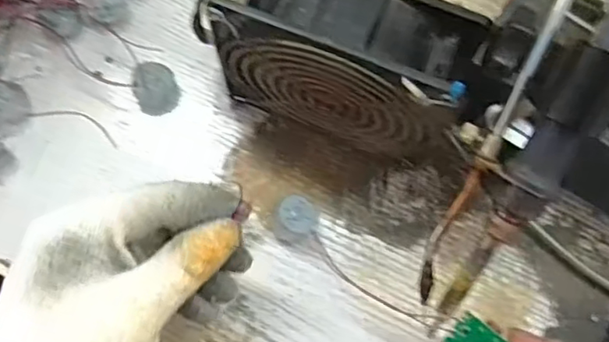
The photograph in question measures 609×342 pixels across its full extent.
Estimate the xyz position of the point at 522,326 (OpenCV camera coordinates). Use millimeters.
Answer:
(123, 87, 341)

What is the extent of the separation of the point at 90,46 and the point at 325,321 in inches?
8.61

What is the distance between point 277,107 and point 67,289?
5.92 inches

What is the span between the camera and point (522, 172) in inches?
9.06

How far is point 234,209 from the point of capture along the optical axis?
26.9cm

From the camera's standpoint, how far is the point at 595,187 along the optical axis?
0.362m

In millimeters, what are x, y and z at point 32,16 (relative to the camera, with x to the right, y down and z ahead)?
(-165, -94, 357)

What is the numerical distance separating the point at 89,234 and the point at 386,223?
0.560ft

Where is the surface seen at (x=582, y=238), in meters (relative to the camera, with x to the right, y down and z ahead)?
(0.164, 0.040, 0.355)

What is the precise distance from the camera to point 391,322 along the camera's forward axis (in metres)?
0.338

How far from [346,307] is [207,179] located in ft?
0.359

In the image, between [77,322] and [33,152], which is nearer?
[77,322]

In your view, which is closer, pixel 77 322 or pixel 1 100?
pixel 77 322

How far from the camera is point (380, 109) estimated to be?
0.289 meters

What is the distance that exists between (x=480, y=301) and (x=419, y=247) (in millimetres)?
46

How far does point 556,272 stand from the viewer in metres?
0.350

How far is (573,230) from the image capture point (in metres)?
0.356

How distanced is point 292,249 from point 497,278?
0.120 m

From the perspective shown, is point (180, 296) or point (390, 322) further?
point (390, 322)

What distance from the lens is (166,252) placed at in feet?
0.838

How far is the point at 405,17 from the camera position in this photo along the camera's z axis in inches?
10.21
